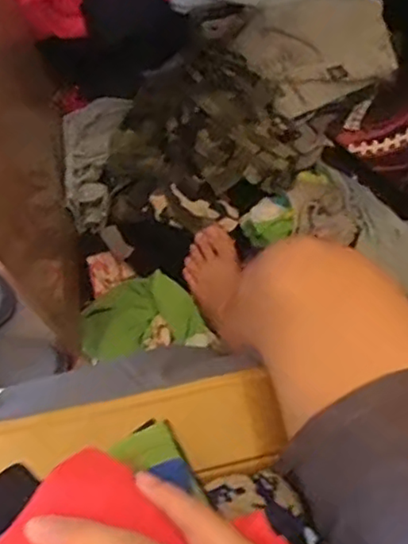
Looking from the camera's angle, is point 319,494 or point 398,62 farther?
point 398,62

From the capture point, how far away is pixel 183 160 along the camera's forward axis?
1029 mm

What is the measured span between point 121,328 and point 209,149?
32.8 cm

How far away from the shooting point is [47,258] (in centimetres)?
104.5

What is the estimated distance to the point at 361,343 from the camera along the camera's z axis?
0.47 m

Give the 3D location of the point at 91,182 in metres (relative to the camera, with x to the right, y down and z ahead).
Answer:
(-0.192, -0.154, 1.051)

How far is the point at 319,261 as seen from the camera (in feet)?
1.58

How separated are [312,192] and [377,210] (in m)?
0.11

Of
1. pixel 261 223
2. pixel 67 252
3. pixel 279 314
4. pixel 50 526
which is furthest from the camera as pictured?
pixel 67 252

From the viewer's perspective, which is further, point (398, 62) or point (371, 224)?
point (398, 62)

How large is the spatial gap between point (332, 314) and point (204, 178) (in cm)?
57.5

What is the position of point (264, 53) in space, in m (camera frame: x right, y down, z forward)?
(0.105, -0.376, 1.049)

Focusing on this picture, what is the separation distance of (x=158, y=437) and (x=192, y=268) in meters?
0.64

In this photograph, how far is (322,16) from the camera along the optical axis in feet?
3.38

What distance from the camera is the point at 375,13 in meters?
1.04

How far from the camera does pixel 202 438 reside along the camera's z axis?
48.9 centimetres

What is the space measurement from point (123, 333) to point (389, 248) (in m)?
0.45

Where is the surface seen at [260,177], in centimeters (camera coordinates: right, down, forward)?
(9.1, -15.1, 97.6)

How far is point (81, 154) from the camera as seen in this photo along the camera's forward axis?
1055 mm

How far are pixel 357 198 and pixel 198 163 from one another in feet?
0.88

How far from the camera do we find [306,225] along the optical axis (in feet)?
3.02

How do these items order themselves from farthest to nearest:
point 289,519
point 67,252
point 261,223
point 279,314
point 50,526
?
point 67,252, point 261,223, point 279,314, point 289,519, point 50,526
